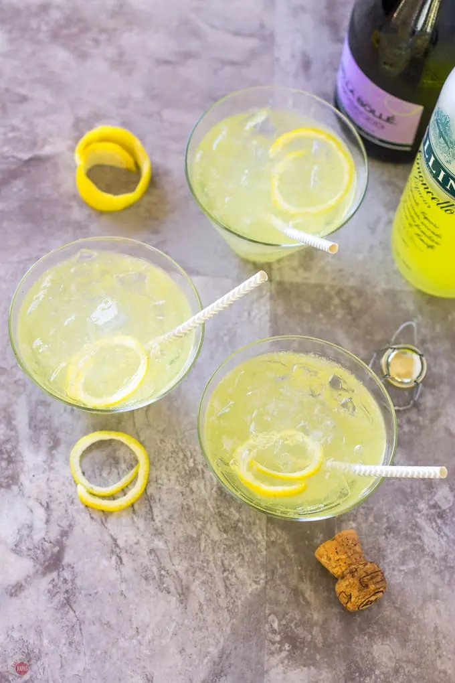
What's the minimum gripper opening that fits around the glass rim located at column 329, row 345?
11.1 centimeters
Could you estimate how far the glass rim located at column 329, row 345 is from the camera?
65.0 centimeters
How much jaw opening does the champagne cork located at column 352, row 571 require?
2.6 centimeters
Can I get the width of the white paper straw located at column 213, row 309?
0.6 centimeters
